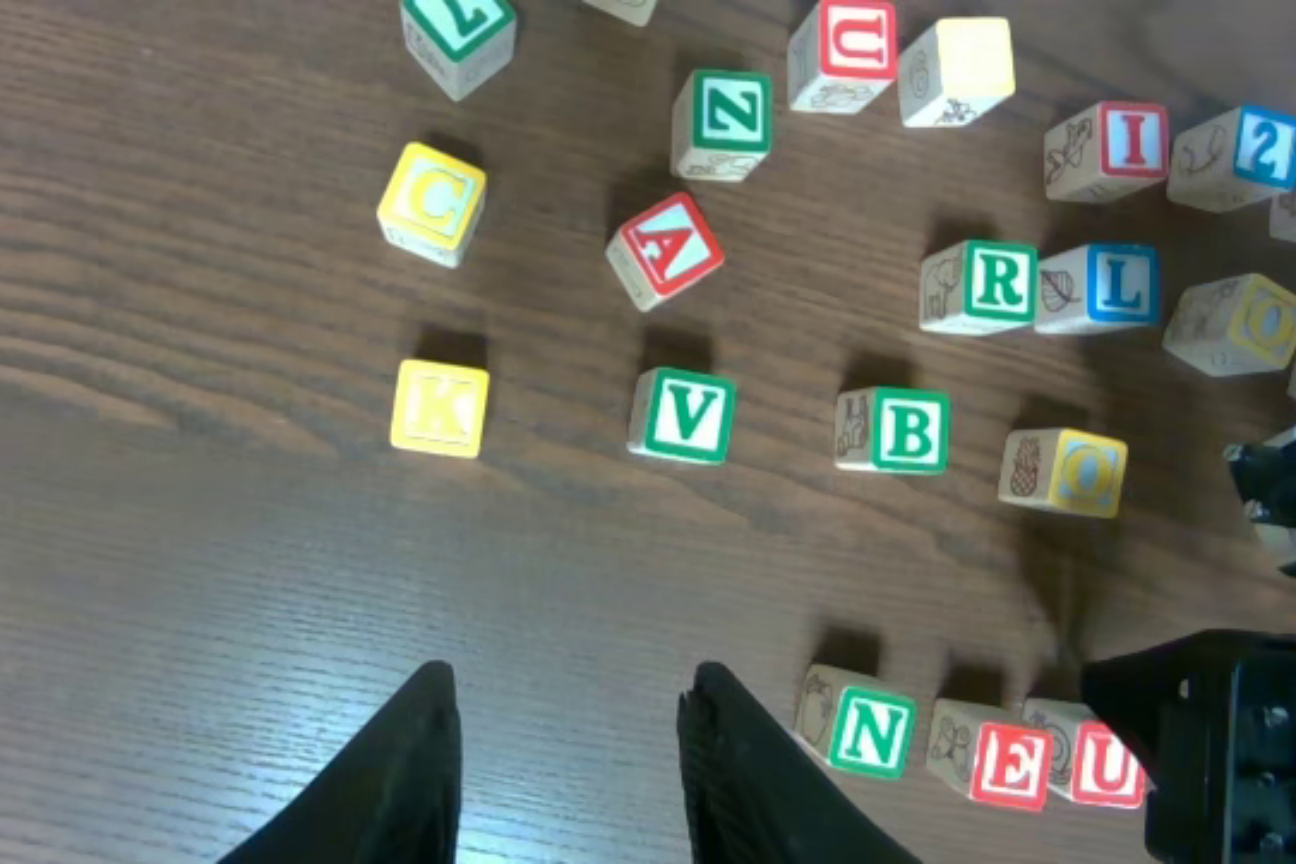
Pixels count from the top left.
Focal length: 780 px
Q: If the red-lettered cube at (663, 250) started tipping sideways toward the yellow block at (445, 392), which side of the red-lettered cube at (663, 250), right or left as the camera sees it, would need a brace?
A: Left
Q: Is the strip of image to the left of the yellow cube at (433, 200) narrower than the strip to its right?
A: Yes
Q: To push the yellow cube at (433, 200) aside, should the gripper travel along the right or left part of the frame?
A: Left
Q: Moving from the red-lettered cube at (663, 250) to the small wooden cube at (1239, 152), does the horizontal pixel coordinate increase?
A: Yes
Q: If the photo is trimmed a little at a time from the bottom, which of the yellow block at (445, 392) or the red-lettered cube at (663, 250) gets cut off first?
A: The yellow block
